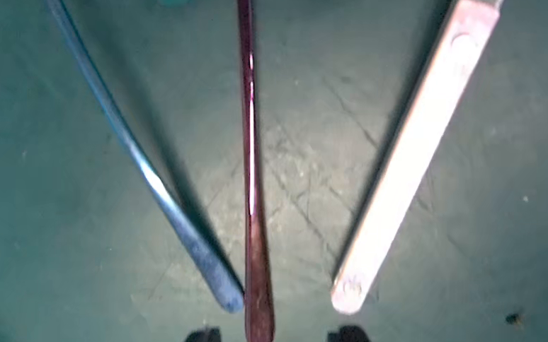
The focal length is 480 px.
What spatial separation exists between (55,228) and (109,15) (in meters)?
0.09

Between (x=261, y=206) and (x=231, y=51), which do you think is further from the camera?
(x=261, y=206)

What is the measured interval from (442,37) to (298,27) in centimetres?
4.3

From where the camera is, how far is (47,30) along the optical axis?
15.3 cm

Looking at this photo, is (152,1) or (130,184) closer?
(152,1)

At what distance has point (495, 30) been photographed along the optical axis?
0.459ft

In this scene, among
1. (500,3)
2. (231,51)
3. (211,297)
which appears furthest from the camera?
(211,297)

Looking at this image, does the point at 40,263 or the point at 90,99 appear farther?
the point at 40,263

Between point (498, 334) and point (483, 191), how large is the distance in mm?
59

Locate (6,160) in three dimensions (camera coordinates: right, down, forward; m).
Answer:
(-0.102, -0.005, 0.178)

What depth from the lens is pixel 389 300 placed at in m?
0.19

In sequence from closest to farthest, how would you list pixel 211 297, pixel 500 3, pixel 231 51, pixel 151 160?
pixel 500 3, pixel 231 51, pixel 151 160, pixel 211 297

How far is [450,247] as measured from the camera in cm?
17.7

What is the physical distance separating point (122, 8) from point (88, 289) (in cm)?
11.3

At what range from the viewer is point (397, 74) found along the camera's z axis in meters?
0.15

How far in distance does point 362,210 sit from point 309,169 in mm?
24

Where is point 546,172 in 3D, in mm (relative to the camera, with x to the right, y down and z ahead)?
(89, 0, 160)

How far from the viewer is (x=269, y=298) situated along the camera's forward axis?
0.639 ft

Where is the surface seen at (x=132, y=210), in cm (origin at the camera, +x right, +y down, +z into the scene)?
(-5.4, 1.3, 18.3)

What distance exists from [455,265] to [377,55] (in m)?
0.08

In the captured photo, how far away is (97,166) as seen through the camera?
17.6 centimetres

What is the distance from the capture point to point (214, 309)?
0.661 feet

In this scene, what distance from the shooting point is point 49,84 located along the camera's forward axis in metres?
0.16
